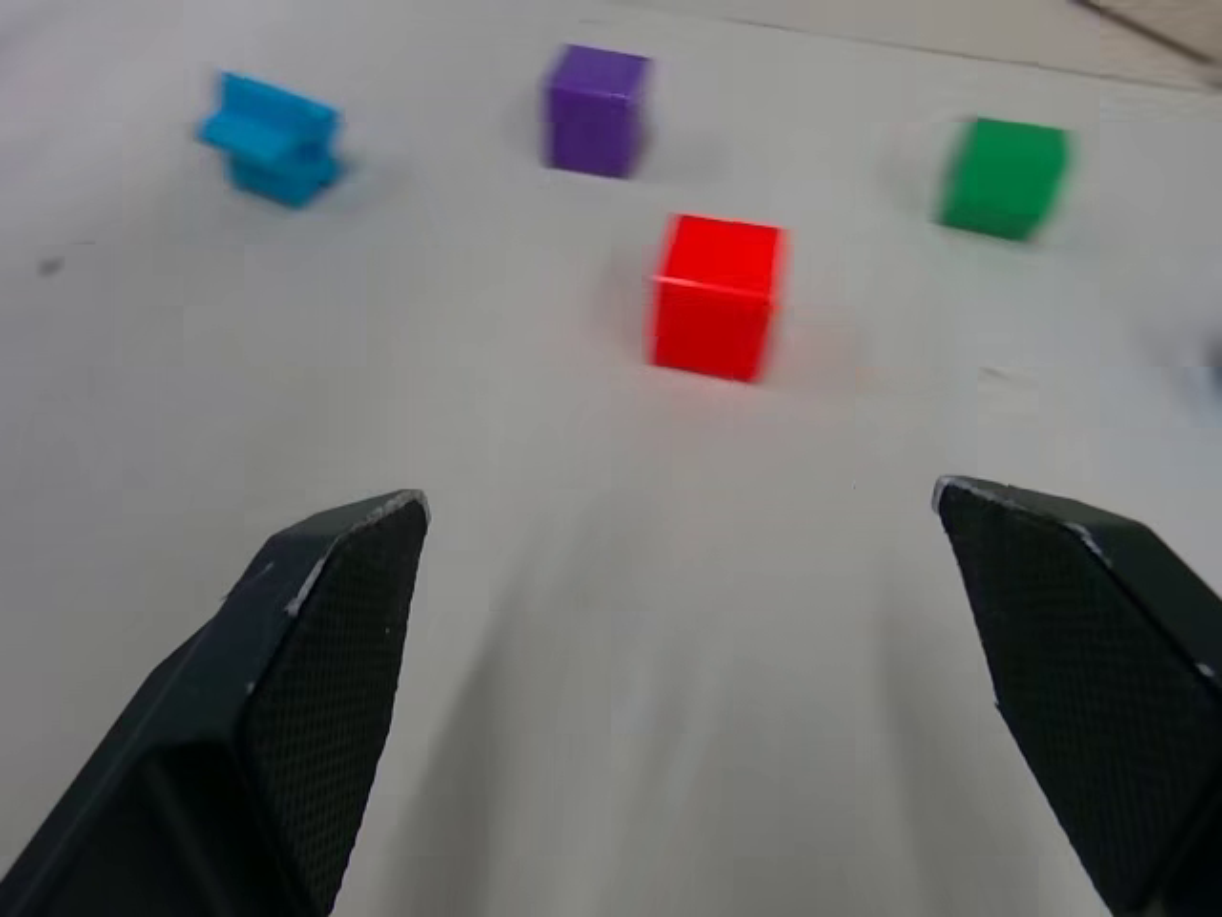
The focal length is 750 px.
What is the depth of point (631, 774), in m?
0.134
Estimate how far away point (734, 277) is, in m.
0.181
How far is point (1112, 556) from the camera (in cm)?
6.9
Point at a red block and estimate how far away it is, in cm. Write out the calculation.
Pixel: (718, 295)
Opposite edges: (704, 375), (725, 219)
Apparent size = √((725 − 704)² + (375 − 219)²) = 157 px
True size ≈ 4.0 cm
Depth = focal length × true size ÷ apparent size = 750 × 4.0 ÷ 157 = 19.1 cm
